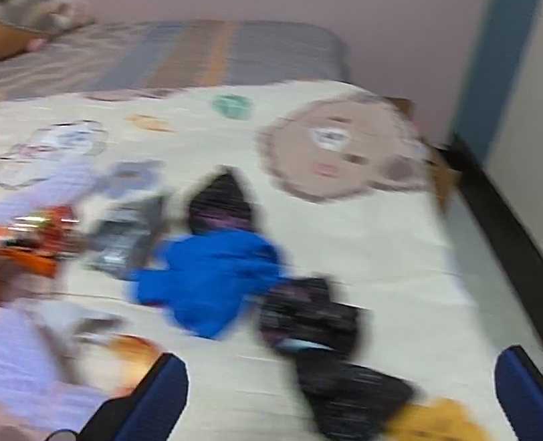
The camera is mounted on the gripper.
* **the point at (81,89) camera range:** 32.8 inches
* **measured distance the point at (509,170) to the point at (288,288):** 51.2 inches
* **the point at (536,1) compared to the point at (404,396), nearer:** the point at (404,396)
* **the point at (152,391) / the point at (81,89) distance:** 35.9 inches
* **excess range of the point at (288,288) relative to the point at (152,391):** 7.0 inches
